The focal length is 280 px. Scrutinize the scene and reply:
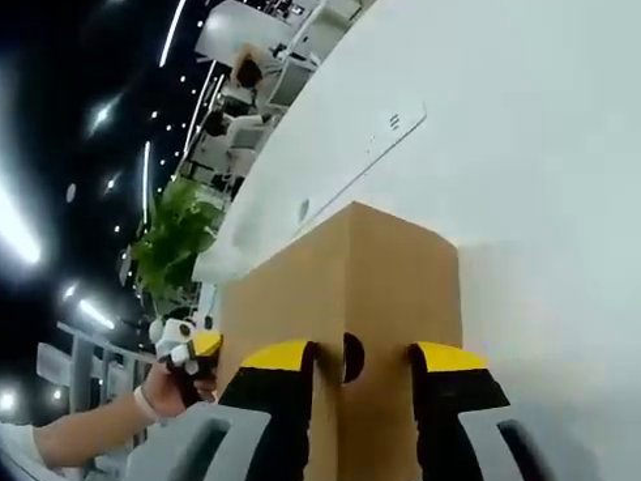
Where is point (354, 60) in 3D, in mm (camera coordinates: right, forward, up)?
(64, 489, 379)

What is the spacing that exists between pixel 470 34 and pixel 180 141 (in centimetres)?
598.0

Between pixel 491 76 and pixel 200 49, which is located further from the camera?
pixel 200 49

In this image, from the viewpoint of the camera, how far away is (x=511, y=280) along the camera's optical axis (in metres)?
0.133

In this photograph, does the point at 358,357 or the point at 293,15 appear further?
the point at 293,15

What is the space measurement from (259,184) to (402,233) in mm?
810

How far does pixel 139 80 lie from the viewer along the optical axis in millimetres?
2970

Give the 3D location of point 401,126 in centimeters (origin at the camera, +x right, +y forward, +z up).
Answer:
(8.8, 27.7, 12.7)

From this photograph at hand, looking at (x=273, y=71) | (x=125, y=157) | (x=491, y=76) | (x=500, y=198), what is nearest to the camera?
(x=500, y=198)

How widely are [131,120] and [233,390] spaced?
4825 mm

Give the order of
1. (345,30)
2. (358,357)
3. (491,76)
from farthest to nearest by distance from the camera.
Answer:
(345,30) → (491,76) → (358,357)

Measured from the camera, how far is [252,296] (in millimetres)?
222

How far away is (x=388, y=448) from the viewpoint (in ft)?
0.295

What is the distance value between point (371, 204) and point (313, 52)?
264.5cm

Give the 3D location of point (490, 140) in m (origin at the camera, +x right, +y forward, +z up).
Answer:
(0.126, 0.168, 0.074)

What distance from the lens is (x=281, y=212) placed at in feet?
1.845

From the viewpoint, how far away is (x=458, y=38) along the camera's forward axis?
219mm

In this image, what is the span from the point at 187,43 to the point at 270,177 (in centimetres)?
488.2

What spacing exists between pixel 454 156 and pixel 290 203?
37.1cm

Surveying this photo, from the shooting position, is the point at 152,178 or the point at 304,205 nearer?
the point at 304,205

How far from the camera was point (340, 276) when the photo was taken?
0.118 m

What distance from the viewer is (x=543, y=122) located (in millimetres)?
127

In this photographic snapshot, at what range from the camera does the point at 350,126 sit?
395mm
